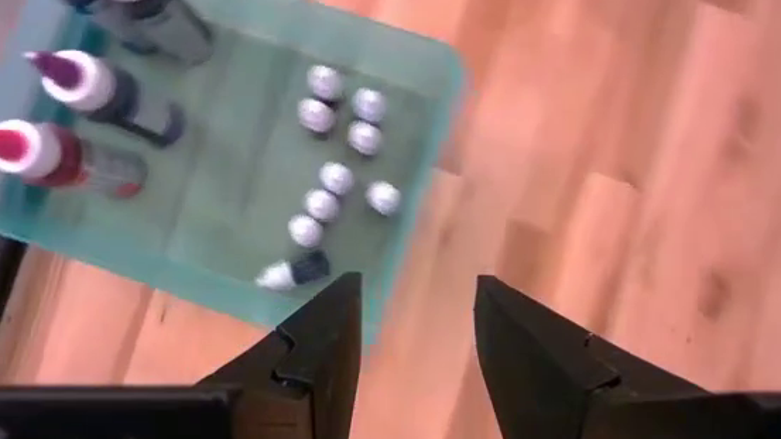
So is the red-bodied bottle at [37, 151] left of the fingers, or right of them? left
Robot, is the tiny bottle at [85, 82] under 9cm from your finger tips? no
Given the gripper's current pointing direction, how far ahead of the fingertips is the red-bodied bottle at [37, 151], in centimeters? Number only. 12.7
